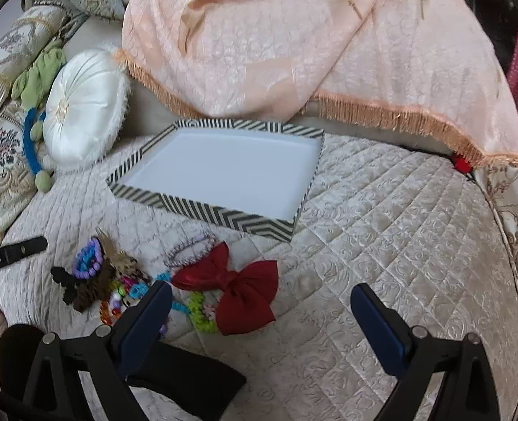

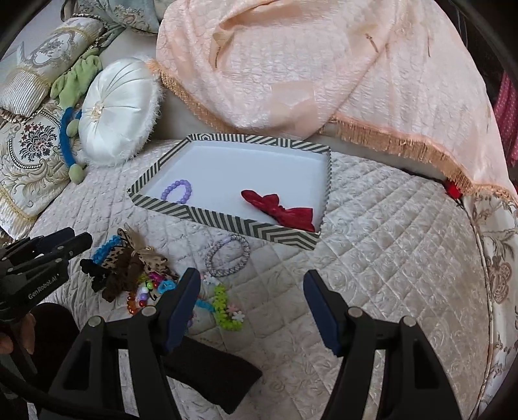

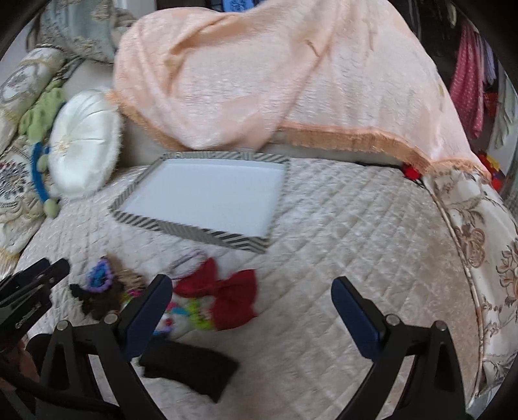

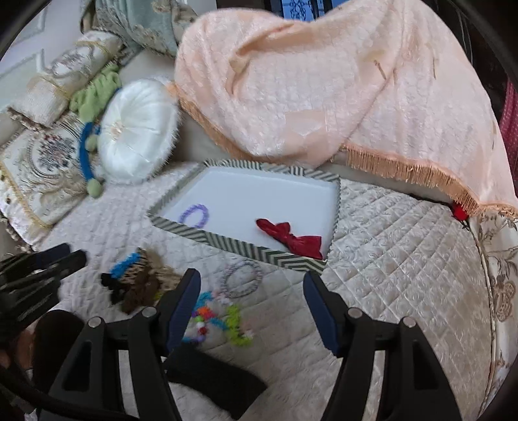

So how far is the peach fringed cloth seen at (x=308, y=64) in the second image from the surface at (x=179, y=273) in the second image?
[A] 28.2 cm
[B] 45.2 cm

B

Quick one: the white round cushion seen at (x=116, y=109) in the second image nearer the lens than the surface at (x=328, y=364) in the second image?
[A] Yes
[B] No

B

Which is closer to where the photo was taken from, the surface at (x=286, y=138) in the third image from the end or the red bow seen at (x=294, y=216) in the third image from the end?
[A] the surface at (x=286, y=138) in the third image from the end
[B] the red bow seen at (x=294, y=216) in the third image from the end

B

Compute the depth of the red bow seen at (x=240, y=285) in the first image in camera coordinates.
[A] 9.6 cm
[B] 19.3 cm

B

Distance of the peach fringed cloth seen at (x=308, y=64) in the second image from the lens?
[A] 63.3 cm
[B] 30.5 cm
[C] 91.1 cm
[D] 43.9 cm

B

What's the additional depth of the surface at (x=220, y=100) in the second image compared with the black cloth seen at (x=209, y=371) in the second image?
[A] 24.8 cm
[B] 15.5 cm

A

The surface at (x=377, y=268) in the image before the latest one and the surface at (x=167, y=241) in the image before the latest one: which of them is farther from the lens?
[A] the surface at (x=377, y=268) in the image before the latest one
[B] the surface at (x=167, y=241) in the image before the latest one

B

